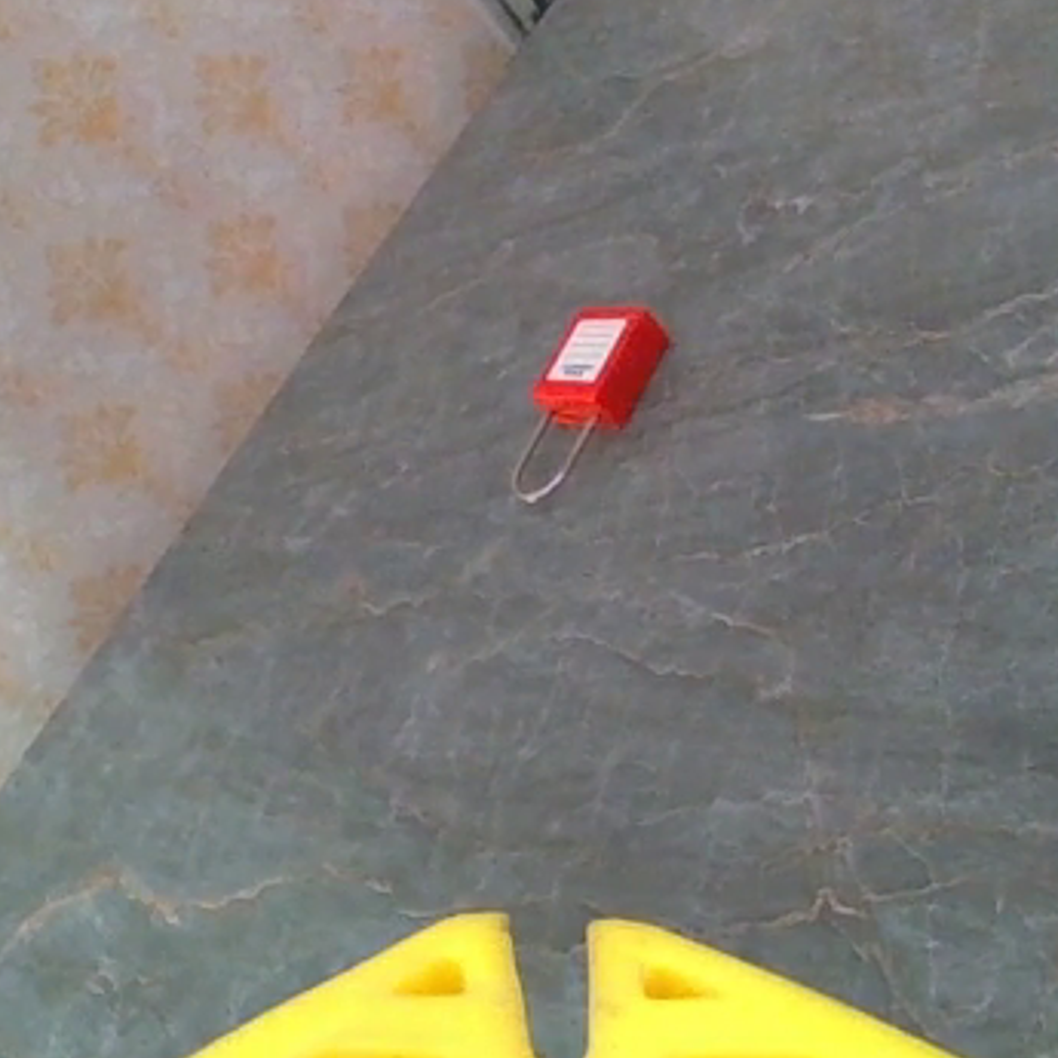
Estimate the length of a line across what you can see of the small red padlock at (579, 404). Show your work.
Real size ~ 8.9 cm
Endpoints: (522, 501), (639, 306)
Size in pixels = sqrt((639 - 522)**2 + (501 - 306)**2) = 227 px
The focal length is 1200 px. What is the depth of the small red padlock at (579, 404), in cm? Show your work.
Distance from the camera = focal length * real size / size in pixels = 1200 * 8.9 / 227 = 47.0 cm
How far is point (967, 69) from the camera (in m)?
0.463
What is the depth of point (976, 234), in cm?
41.0
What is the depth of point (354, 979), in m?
0.080
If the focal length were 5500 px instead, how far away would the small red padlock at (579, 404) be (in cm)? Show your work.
Distance from the camera = focal length * real size / size in pixels = 5500 * 8.9 / 227 = 215.6 cm
